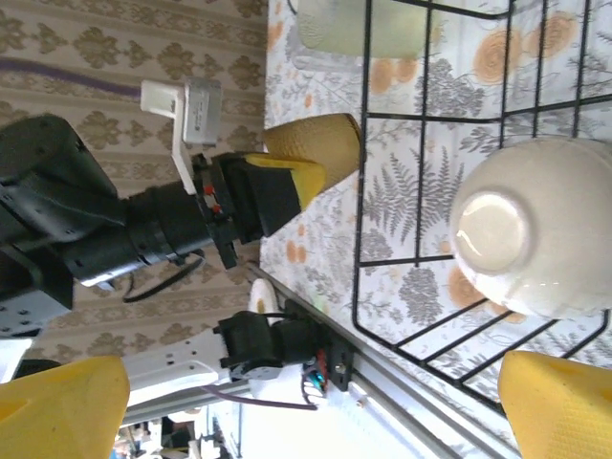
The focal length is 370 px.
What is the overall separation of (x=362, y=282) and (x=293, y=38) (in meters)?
0.419

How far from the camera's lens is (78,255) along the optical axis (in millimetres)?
260

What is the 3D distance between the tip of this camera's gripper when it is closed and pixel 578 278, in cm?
16.4

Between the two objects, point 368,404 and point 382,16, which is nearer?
point 382,16

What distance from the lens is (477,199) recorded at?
8.56 inches

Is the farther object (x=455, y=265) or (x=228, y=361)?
(x=228, y=361)

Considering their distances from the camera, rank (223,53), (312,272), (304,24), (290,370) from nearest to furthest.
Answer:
(304,24) → (312,272) → (290,370) → (223,53)

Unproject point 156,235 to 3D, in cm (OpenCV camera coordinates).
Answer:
(-11.0, 0.5, 26.9)

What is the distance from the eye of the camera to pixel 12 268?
243 millimetres

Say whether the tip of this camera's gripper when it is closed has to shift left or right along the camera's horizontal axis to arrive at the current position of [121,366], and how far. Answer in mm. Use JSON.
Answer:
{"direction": "left", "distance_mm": 48}

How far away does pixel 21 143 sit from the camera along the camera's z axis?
0.212m

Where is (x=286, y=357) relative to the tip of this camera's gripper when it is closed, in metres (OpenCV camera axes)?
(-0.033, 0.143, 0.429)

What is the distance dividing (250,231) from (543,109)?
222mm

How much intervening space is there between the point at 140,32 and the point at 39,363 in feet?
1.877

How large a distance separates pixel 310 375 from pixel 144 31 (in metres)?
0.673

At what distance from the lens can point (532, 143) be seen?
208 mm

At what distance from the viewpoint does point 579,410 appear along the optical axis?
0.068 m

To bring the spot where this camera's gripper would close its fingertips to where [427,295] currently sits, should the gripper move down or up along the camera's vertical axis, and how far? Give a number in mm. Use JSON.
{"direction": "down", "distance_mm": 31}

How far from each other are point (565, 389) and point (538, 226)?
0.453 ft

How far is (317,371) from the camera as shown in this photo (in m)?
0.557

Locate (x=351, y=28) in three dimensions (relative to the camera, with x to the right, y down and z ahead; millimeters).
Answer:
(36, -169, 312)

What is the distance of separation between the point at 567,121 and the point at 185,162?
26.4 cm

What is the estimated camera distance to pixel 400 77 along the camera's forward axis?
0.396m

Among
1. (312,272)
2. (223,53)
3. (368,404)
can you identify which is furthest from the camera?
(223,53)

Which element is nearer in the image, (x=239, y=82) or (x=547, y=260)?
(x=547, y=260)

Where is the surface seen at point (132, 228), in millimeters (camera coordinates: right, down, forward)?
(-126, -1, 266)

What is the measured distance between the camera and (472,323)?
1.074 ft
